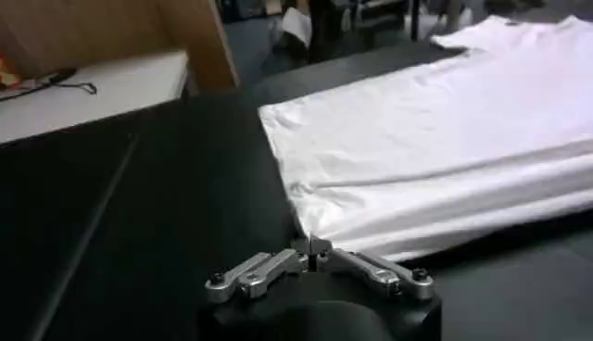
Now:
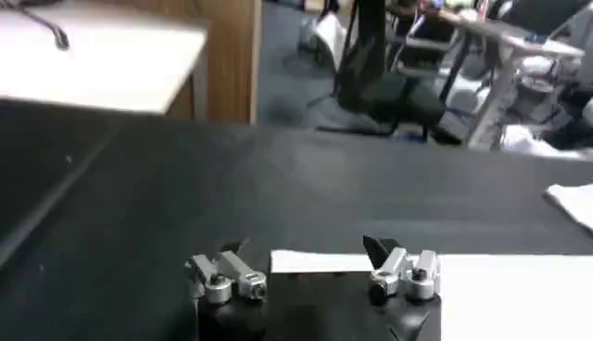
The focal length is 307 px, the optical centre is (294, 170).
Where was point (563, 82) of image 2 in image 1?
out of view
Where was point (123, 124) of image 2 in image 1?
[152, 112]
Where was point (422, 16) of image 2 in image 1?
out of view
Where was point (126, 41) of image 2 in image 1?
[130, 76]
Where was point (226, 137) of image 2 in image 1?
[218, 96]
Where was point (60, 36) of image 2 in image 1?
[88, 86]
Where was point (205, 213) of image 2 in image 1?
[217, 129]
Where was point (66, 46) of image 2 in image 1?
[95, 91]
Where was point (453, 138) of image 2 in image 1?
hidden
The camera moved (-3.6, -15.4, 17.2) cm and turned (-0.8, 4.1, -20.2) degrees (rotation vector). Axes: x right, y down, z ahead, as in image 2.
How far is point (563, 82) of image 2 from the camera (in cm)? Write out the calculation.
Match in image 1: out of view, so can't triangulate
Depth: about 164.7 cm
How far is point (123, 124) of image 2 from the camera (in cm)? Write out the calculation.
Match in image 1: (152, 112)
Lens distortion: small
With the camera's turn undone = (152, 112) rotated by (0.8, -4.1, 20.2) degrees = (155, 54)
Shift in y = 54 - 124 = -70 px
Pixels from centre = 54 - 170 = -116 px
Depth = (focal length * move down - pixels from centre * move ahead) / shift = (307 * (-15.4) - (-116) * 17.2) / (-70) = (-4727.8 - (-1995.2)) / (-70) = -2732.6 / (-70) = 39.0 cm
